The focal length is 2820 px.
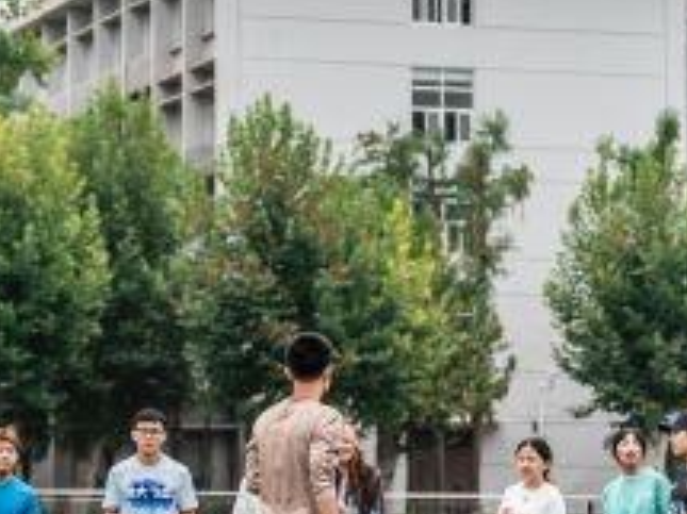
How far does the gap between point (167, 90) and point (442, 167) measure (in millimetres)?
13349

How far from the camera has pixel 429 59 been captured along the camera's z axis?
72.7m

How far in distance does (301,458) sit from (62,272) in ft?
130

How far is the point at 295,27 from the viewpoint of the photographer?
236 feet

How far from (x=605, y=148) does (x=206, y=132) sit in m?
14.3

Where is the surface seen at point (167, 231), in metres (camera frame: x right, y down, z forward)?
(-3.65, -0.53, 58.57)

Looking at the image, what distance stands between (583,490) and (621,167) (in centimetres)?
1024

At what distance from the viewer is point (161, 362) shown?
189ft

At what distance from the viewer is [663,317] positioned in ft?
193

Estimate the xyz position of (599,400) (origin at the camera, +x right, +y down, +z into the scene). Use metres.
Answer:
(5.37, 3.03, 59.71)

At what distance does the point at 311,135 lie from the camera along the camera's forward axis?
56.5 meters

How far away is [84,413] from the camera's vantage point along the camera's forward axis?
57.5m

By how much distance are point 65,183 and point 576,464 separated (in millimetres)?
20887

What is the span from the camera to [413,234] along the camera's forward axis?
198 feet

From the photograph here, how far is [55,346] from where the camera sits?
173 feet

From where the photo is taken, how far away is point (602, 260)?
59252 mm

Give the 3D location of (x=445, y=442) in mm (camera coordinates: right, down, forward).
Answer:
(2539, 4608, 70271)

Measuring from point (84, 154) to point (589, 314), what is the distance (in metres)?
11.1
